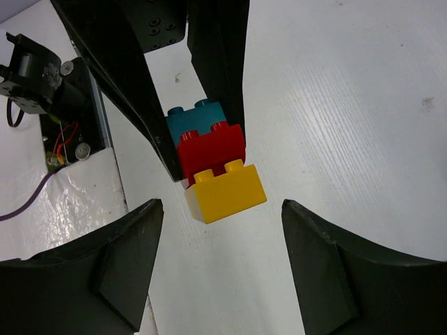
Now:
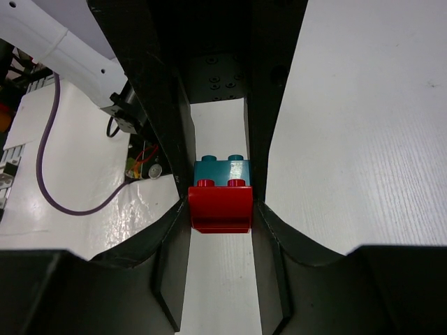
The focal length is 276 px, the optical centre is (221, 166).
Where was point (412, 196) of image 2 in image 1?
[343, 111]
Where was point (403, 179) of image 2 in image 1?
[332, 98]
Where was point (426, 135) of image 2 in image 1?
[344, 53]
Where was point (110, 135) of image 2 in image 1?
[13, 124]
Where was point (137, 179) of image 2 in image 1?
[63, 165]
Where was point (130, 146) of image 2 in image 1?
[42, 131]
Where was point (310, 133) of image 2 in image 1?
hidden
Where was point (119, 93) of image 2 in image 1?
[7, 64]
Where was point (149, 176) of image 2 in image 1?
[78, 159]
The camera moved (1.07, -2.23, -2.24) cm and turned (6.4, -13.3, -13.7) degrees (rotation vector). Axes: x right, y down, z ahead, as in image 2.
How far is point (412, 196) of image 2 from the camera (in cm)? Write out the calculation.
Same point in image 1: (343, 111)
Lens distortion: small
Without the rotation = (343, 111) rotated by (-6.4, 13.3, 13.7) degrees = (435, 179)
Parallax in x = 435 - 412 = 23 px
Pixels from centre = 435 - 221 = 214 px
Depth = (focal length * move right - pixels from centre * move ahead) / parallax = (276 * 1.07 - 214 * (-2.24)) / 23 = (295.32 - (-479.36)) / 23 = 774.68 / 23 = 33.7 cm
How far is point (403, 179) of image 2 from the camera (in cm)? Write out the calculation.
Same point in image 1: (332, 98)
Lens distortion: small
Without the rotation = (332, 98) rotated by (-6.4, 13.3, 13.7) degrees = (424, 162)
Parallax in x = 424 - 403 = 21 px
Pixels from centre = 424 - 221 = 203 px
Depth = (focal length * move right - pixels from centre * move ahead) / parallax = (276 * 1.07 - 203 * (-2.24)) / 21 = (295.32 - (-454.72)) / 21 = 750.04 / 21 = 35.7 cm
